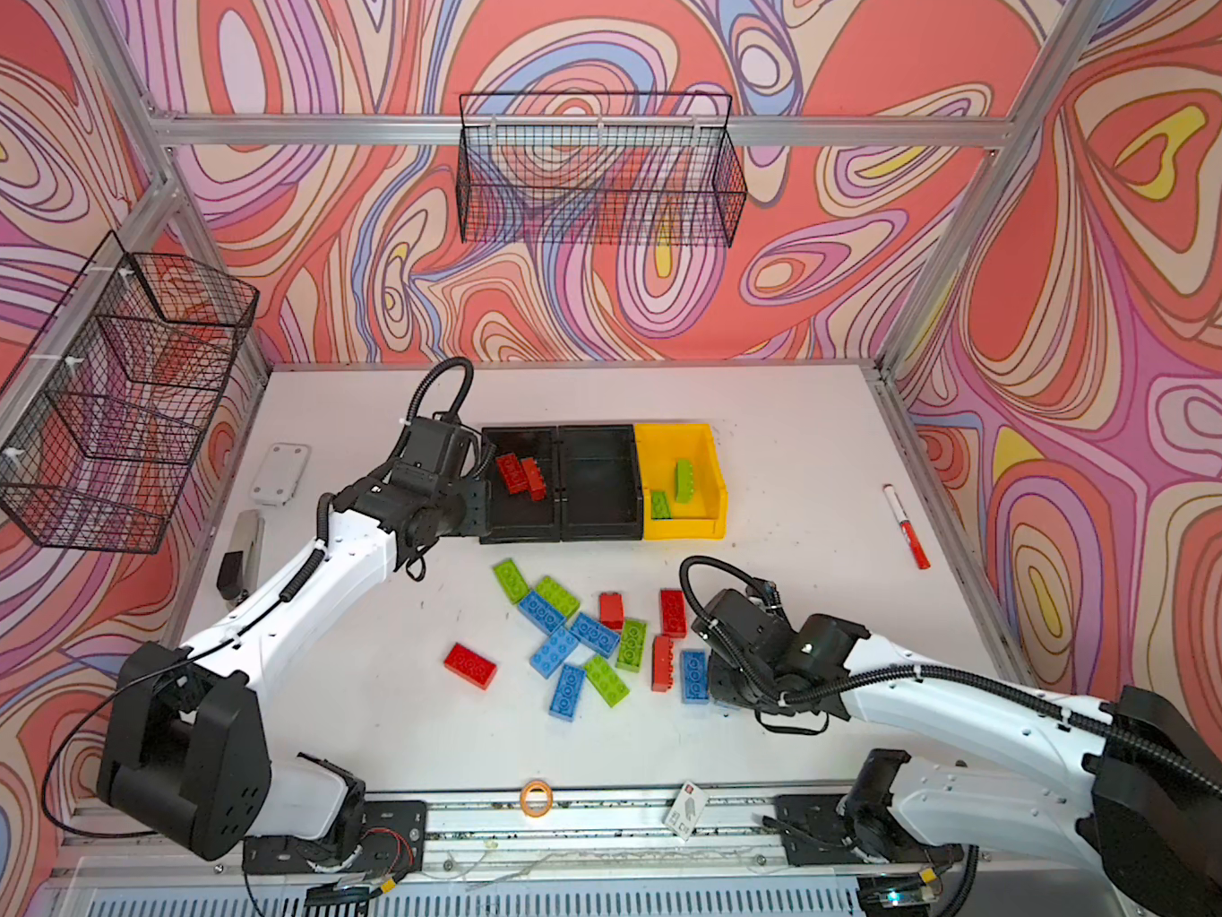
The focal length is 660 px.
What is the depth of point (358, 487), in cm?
60.9
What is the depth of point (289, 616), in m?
0.478
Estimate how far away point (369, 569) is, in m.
0.556
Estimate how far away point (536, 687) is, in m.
0.852
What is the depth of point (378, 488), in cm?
61.1
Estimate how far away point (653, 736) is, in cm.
82.7
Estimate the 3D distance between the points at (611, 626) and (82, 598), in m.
0.659
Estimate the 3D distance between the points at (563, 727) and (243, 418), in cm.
80.8
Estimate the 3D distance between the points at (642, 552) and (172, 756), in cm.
67.2
